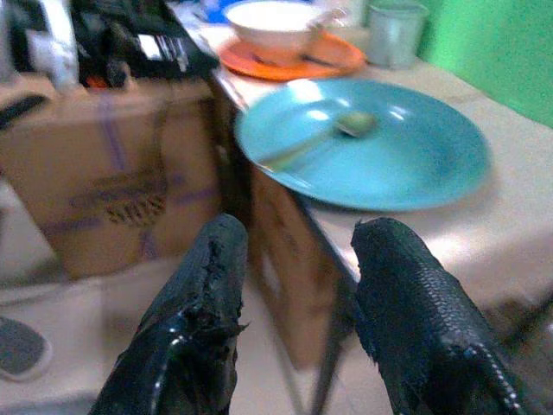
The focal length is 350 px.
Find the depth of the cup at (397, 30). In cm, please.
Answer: 48.6 centimetres
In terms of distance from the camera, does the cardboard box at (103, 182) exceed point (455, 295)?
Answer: Yes
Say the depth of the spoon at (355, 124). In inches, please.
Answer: 14.0 inches
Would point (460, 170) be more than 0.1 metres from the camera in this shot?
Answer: Yes
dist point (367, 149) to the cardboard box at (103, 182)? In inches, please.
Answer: 28.2 inches
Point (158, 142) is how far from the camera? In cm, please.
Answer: 83.8 centimetres
